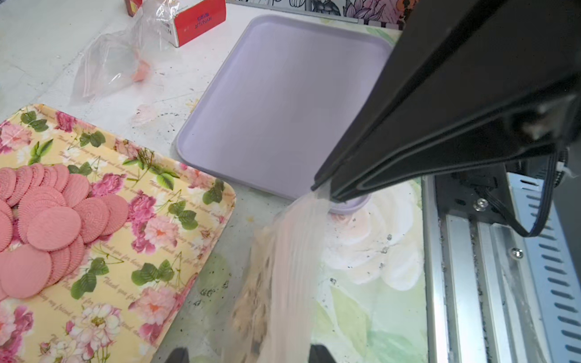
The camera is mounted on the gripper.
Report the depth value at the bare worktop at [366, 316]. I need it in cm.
26.0 cm.
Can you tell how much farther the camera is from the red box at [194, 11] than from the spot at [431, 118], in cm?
35.5 cm.
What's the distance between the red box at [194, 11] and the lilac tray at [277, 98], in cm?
18.8 cm.
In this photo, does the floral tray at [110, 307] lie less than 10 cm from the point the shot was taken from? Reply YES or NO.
NO.
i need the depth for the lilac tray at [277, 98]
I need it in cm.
40.2 cm.
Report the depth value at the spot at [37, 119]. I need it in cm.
33.9 cm.
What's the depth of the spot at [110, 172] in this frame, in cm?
30.9 cm.
